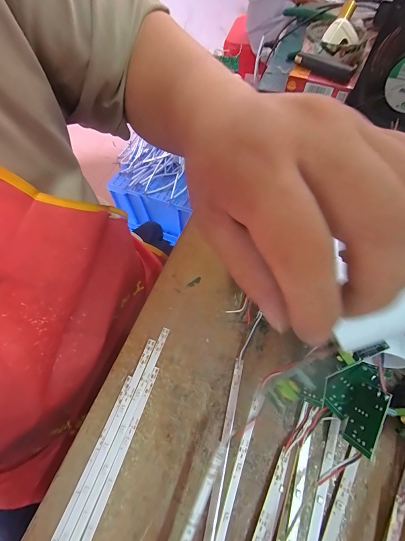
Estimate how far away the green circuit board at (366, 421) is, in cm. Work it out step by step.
Edges: (375, 386), (355, 448)
Real size: about 4.0 cm
Apparent size = sqrt((375 - 355)^2 + (448 - 386)^2) = 65 px
Focal length: about 260 px
Distance = focal length * real size / apparent size = 260 * 4.0 / 65 = 16.0 cm
